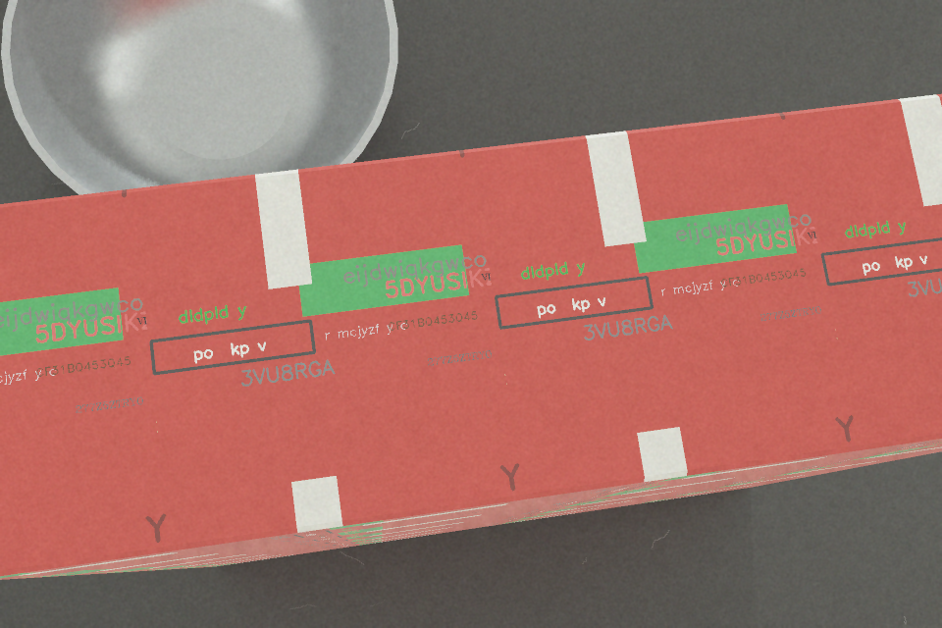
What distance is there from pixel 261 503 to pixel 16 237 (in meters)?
0.06

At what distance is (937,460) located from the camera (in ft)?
1.57

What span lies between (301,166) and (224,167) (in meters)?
0.03

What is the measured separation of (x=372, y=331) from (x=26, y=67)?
0.30m

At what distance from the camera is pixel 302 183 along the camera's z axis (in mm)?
192

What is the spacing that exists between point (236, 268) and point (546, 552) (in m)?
0.30

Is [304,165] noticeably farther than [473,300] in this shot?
Yes

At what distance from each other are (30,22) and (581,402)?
0.33 m

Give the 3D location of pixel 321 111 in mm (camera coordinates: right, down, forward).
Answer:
(-59, -79, 479)

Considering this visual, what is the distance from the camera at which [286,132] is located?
18.92 inches

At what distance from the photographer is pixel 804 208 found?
19.7 centimetres

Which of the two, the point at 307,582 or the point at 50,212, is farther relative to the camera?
the point at 307,582

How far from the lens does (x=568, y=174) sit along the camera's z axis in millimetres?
195

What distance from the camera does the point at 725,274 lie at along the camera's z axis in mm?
194

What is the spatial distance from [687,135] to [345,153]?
0.27 m

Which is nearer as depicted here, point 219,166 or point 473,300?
point 473,300

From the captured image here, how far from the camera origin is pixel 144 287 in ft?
0.61

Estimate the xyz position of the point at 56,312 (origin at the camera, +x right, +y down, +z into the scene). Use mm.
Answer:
(-63, 0, 185)

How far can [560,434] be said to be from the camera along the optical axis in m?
0.19

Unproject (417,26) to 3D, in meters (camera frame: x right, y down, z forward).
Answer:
(-0.022, -0.117, 0.498)

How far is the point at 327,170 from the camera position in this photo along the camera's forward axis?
7.57 inches
